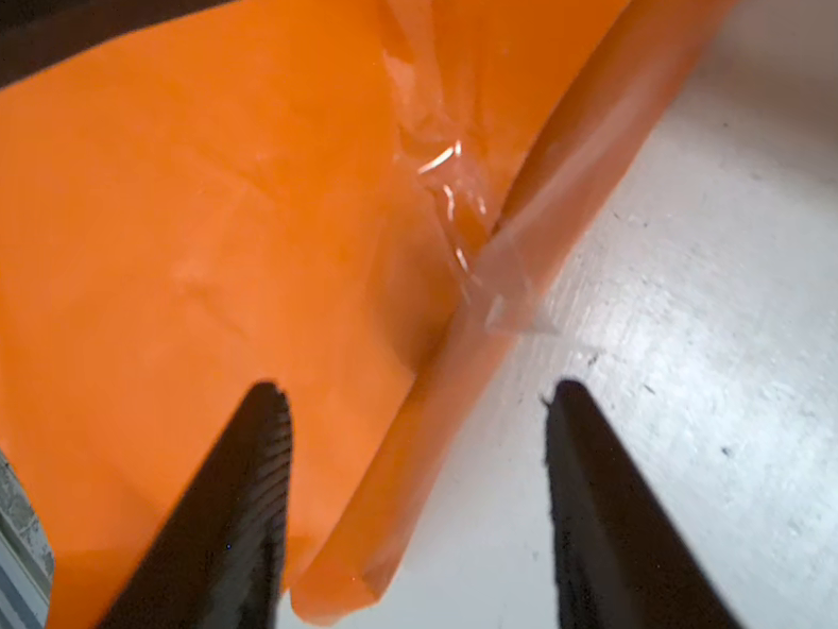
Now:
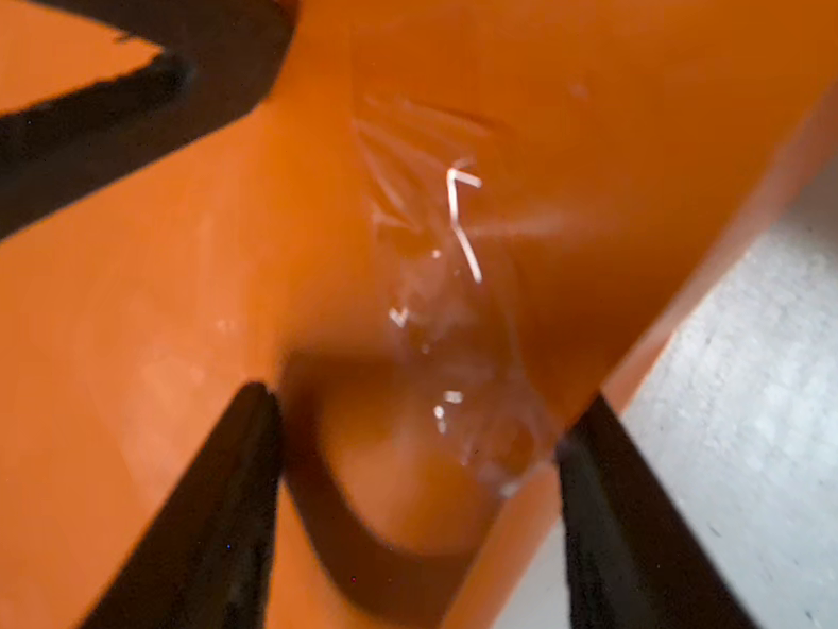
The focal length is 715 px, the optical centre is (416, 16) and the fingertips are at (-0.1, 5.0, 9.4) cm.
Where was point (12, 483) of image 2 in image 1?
[62, 322]
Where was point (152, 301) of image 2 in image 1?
[198, 149]
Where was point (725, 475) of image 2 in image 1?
[660, 337]
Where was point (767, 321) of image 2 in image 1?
[692, 204]
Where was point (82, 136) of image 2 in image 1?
out of view
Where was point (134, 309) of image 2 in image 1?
[183, 158]
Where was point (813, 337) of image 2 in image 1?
[727, 214]
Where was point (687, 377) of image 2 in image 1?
[629, 257]
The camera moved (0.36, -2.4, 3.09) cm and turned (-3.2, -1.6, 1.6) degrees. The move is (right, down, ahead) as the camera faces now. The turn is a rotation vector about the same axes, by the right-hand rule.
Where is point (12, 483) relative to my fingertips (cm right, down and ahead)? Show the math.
Match in image 1: (62, 322)
Lens distortion: small
With the camera's turn undone = (62, 322) rotated by (3.2, 1.6, -1.6) degrees = (102, 281)
Parallax in y = 281 - 483 = -202 px
Pixels from centre = 281 - 16 = 265 px
Depth = (focal length · move down - pixels from centre · move ahead) / parallax = (715 · (-2.4) - 265 · 3.09) / (-202) = (-1716 - 818.85) / (-202) = -2534.85 / (-202) = 12.5 cm
Right of the camera ≈ -7.1 cm
Down from the camera ≈ 7.6 cm
From the fingertips = (right, down, depth) - fingertips = (-7.1, 7.6, 12.5) - (-0.1, 5.0, 9.4) = (-7.0, 2.6, 3.1) cm
Is that point where the fingertips would close? no
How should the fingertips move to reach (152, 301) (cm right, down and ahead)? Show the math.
Match in image 1: (198, 149)
Lens distortion: small
With the camera's turn undone = (198, 149) rotated by (3.2, 1.6, -1.6) degrees = (225, 113)
Parallax in y = 113 - 301 = -188 px
Pixels from centre = 113 - 16 = 97 px
Depth = (focal length · move down - pixels from centre · move ahead) / parallax = (715 · (-2.4) - 97 · 3.09) / (-188) = (-1716 - 299.73) / (-188) = -2015.73 / (-188) = 10.7 cm
Right of the camera ≈ -4.0 cm
Down from the camera ≈ 4.0 cm
From the fingertips = (right, down, depth) - fingertips = (-4.0, 4.0, 10.7) - (-0.1, 5.0, 9.4) = (-3.9, -1.0, 1.3) cm
Is that point where the fingertips would close? no
